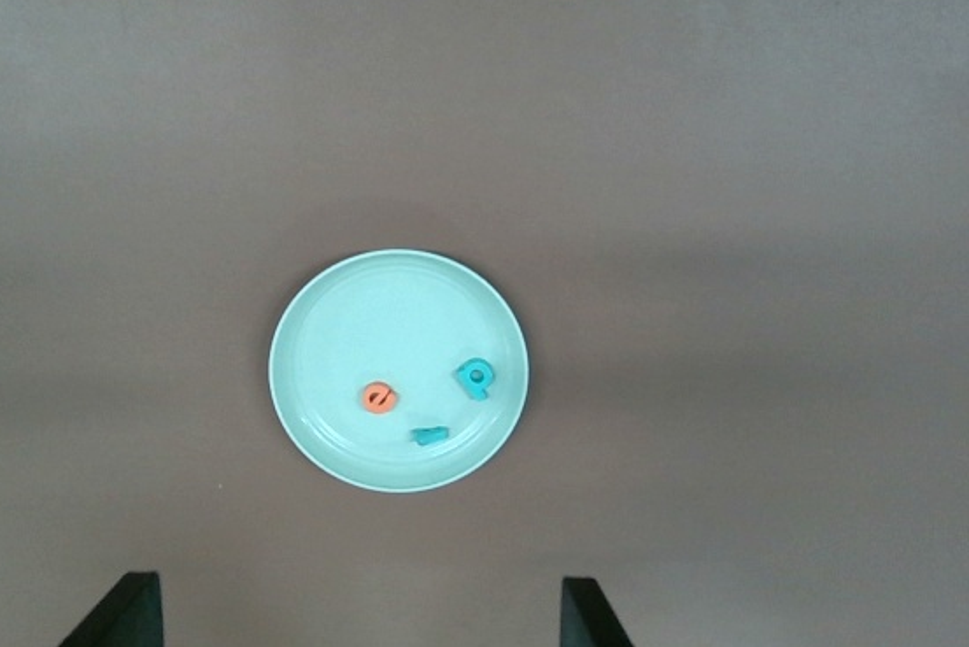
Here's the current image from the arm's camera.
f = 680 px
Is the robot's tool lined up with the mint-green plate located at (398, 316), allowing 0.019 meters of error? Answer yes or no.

No.

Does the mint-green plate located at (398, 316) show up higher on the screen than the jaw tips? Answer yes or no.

Yes.

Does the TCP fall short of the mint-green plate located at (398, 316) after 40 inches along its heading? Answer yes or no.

No.

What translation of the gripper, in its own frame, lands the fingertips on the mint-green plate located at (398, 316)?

Right by 0.003 meters, up by 0.039 meters, forward by 0.370 meters.

